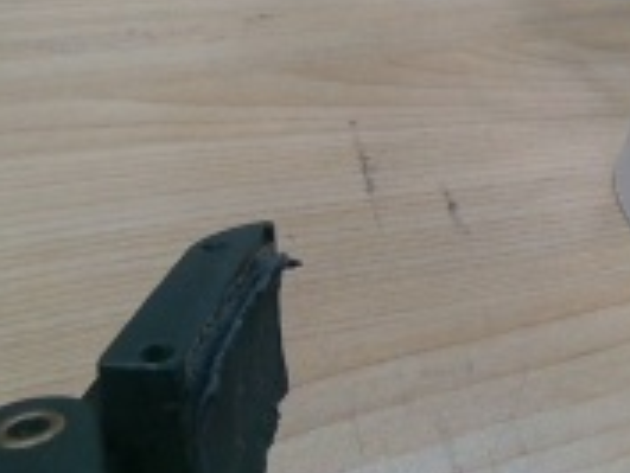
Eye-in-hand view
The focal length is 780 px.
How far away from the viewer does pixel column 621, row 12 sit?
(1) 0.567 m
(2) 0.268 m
2
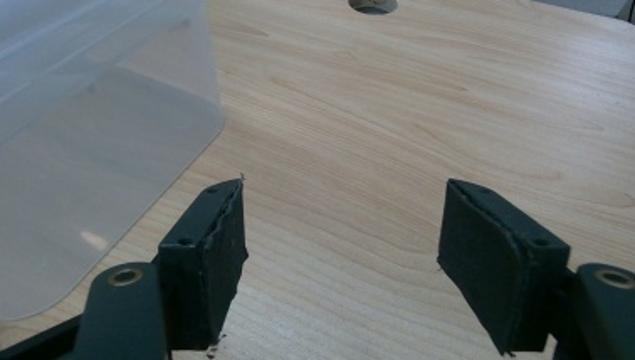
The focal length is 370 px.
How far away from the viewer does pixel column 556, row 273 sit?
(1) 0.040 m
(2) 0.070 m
2
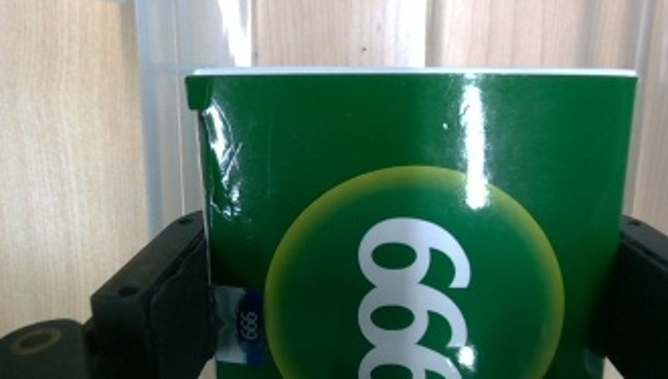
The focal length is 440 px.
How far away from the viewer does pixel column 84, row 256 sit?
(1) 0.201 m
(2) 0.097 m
1
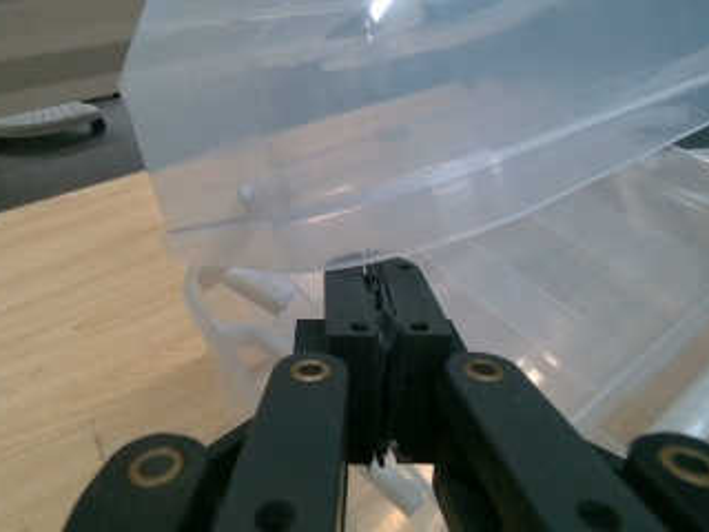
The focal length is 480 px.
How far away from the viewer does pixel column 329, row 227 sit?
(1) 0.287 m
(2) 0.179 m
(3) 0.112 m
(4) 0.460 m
3
